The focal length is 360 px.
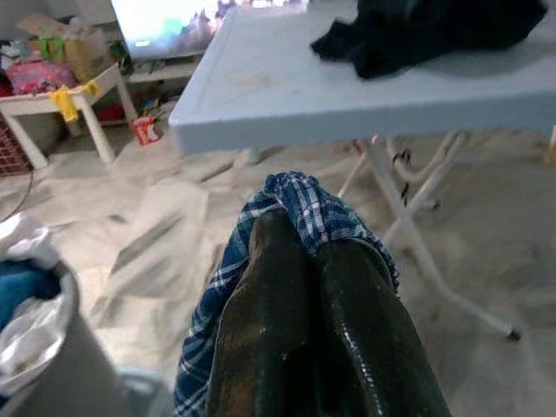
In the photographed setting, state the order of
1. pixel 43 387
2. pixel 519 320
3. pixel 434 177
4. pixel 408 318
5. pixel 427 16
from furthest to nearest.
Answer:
pixel 519 320
pixel 434 177
pixel 427 16
pixel 43 387
pixel 408 318

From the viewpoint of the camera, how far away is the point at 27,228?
1.478 ft

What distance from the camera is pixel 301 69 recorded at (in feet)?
1.74

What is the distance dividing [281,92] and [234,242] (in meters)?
0.38

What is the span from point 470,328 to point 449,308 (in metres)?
0.07

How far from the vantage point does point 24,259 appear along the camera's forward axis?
435 mm

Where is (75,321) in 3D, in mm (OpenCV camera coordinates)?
(-249, 136, 421)

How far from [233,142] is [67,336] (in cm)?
29.1

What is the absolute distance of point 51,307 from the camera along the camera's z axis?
0.41m

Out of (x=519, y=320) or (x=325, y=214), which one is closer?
(x=325, y=214)

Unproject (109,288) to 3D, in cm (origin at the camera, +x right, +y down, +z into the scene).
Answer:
(-55.7, 26.1, 112.9)

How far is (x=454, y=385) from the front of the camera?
0.83m

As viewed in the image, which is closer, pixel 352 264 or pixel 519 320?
pixel 352 264

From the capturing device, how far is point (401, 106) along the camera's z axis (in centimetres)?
40.4

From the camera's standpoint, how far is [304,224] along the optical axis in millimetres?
76

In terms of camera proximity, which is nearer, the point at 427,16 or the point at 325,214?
the point at 325,214

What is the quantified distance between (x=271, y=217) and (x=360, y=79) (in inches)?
17.03

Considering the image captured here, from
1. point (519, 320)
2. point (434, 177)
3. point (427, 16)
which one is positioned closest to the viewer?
point (427, 16)

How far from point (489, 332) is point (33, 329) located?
995 mm

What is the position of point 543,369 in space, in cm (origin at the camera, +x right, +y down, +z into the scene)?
(63.1, 38.9, 84.3)

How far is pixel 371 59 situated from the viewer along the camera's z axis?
457 mm

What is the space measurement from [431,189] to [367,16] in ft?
1.42

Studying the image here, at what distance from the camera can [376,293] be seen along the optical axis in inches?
2.38
